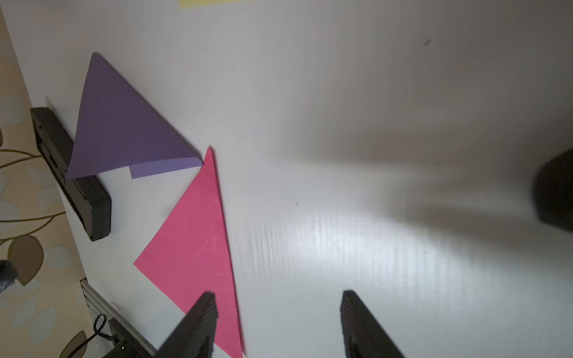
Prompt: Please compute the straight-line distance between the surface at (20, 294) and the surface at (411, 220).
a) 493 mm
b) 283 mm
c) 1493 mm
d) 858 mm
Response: d

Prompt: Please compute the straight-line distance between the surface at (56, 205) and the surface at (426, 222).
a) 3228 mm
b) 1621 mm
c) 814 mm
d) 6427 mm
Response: c

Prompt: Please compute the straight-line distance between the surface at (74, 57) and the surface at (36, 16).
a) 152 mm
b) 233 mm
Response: a

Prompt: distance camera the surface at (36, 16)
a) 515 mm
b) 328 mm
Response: b

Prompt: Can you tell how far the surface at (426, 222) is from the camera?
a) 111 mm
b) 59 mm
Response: a

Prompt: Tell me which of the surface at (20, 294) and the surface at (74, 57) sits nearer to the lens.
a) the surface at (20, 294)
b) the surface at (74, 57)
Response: b

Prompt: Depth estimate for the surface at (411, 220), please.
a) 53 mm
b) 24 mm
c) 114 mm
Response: c

